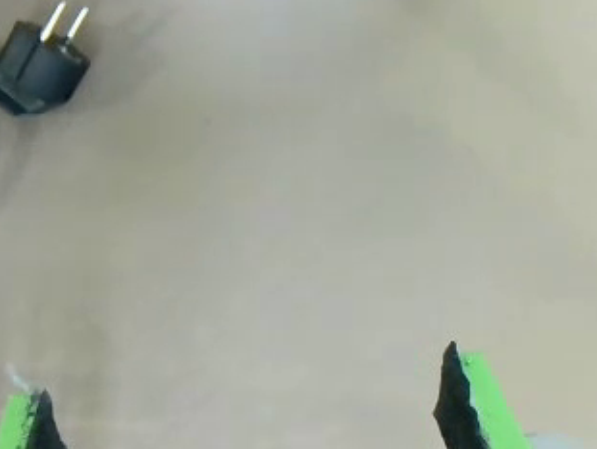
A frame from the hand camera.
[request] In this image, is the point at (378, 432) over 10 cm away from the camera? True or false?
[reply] true
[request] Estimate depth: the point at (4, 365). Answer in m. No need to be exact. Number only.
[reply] 0.29
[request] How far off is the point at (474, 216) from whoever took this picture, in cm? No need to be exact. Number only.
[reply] 31
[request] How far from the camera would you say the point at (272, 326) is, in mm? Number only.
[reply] 300
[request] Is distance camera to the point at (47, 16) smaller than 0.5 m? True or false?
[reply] true
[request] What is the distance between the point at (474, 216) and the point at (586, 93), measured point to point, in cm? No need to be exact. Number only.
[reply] 9
